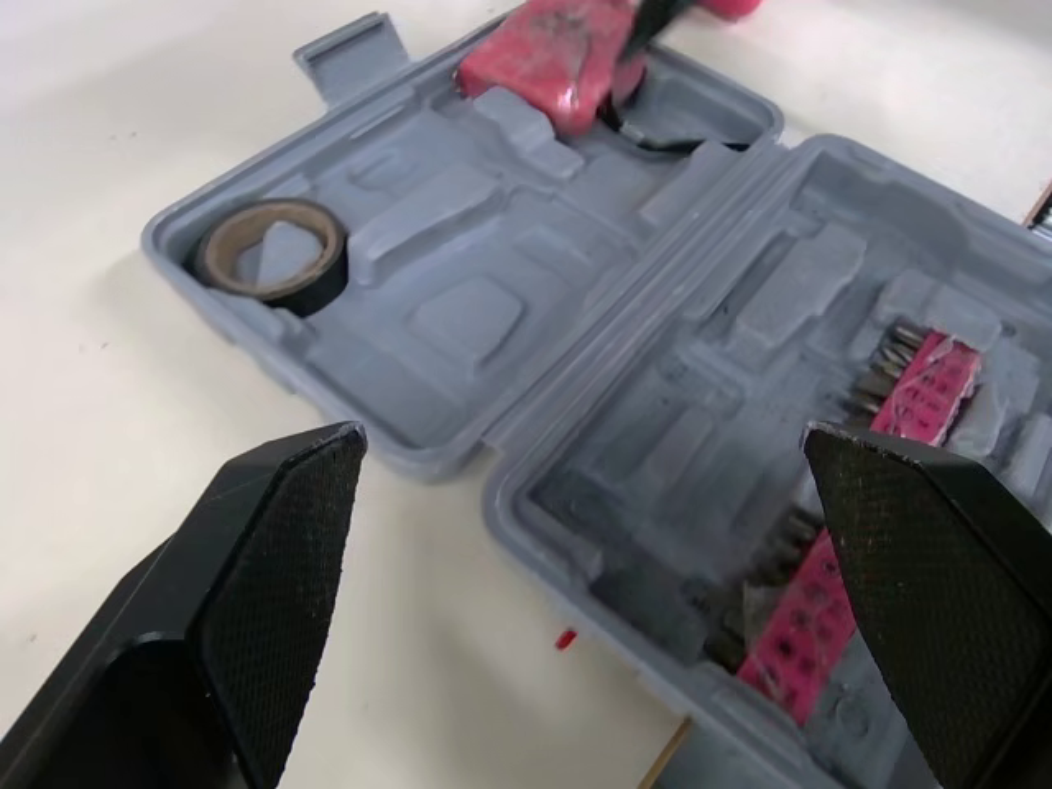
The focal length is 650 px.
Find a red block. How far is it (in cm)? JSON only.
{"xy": [553, 53], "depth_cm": 24.9}
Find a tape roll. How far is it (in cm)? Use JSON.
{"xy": [313, 288], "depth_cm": 18.8}
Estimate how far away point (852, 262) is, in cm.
20.7
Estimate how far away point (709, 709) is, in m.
0.13
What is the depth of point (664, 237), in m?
0.20
